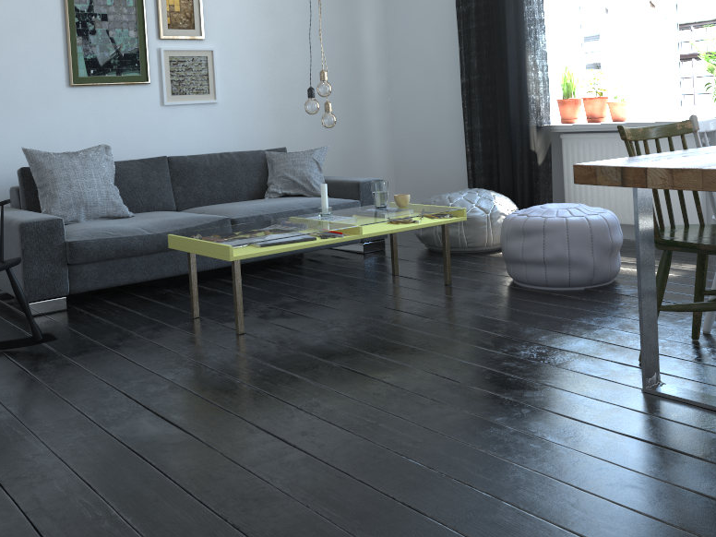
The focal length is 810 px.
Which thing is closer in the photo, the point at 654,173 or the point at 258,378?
the point at 654,173

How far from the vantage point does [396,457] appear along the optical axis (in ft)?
7.44

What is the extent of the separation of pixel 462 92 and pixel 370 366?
11.4 feet

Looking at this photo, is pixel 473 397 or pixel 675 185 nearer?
pixel 675 185

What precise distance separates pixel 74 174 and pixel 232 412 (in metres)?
2.54

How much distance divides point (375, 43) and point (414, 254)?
7.50 ft

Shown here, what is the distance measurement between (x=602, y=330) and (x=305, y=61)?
3770 mm

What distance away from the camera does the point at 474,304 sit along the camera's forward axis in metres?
3.88

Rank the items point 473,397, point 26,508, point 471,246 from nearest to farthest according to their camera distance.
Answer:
point 26,508 < point 473,397 < point 471,246

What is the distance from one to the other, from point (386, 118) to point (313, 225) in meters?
2.89

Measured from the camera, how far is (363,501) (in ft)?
6.68

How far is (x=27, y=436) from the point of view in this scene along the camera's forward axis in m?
2.55

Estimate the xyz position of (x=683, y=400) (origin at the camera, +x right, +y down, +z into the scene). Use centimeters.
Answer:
(97, 39, 254)

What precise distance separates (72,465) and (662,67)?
454cm

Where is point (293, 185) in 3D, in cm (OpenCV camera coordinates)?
(-44, -57, 557)

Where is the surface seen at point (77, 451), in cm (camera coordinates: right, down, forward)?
(-80, 52, 242)

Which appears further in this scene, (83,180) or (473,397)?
(83,180)

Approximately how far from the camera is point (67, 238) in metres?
4.22

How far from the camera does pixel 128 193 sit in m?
5.08

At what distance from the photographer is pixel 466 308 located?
3821 millimetres

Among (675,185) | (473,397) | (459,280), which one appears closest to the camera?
(675,185)

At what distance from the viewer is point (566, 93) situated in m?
5.73

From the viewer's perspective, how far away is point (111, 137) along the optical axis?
17.7ft
